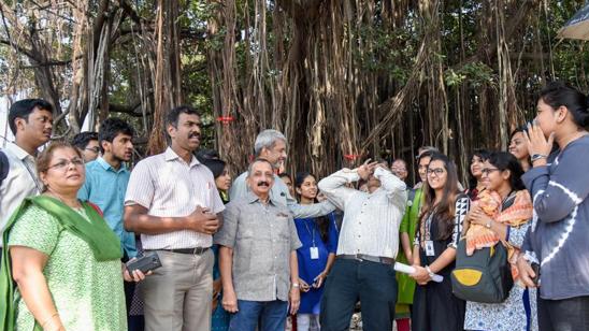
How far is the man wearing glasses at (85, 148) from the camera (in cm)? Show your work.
Opposite edges: (85, 131), (85, 163)
Physical size ≈ 18.1 cm
Size in the image = 163 - 131 = 32 px
Focal length ≈ 600 px
Distance from the camera = focal length · physical size / size in the image = 600 · 18.1 / 32 = 339.4 cm
